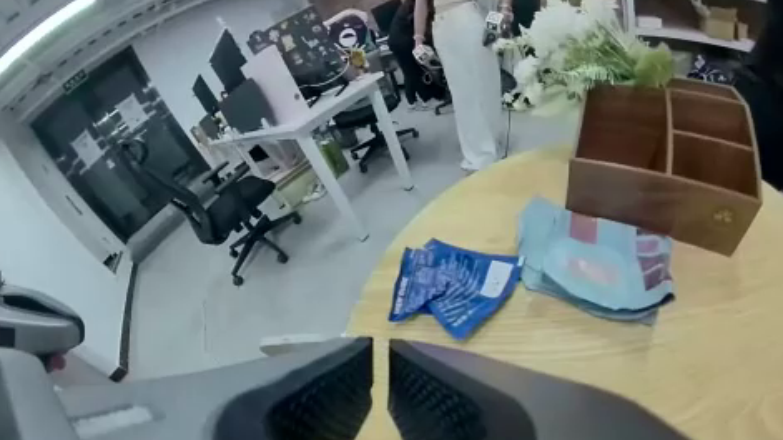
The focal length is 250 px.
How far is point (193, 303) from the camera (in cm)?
162.2
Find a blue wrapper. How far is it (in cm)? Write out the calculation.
Pixel: (454, 284)
Endpoints: (395, 279), (505, 301)
Span in pixels = sqrt((505 - 395)^2 + (301 - 279)^2) = 112 px
Physical span ≈ 10.5 cm
Distance from the camera = focal length * physical span / span in pixels = 250 * 10.5 / 112 = 23.4 cm
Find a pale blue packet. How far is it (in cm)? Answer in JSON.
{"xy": [597, 263], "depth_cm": 17.7}
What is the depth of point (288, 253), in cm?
164.1
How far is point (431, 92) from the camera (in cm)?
269.8
